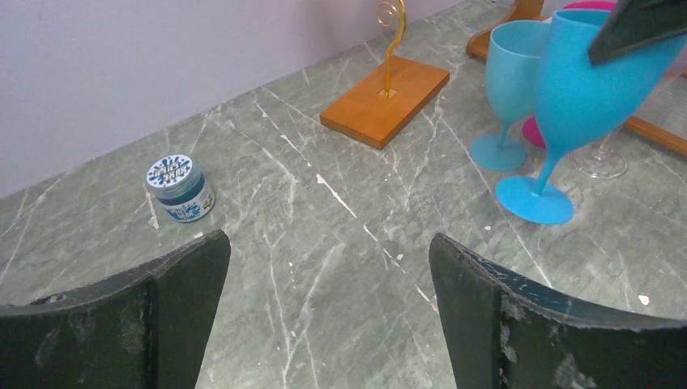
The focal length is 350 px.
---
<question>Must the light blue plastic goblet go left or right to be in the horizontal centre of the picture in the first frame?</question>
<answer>left</answer>
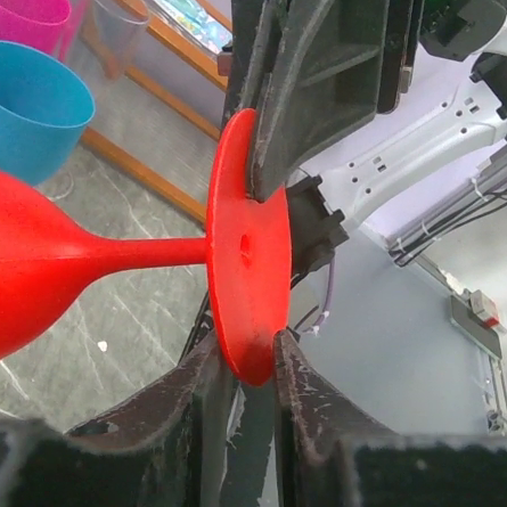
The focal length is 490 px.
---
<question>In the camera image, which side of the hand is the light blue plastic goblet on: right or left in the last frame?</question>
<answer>left</answer>
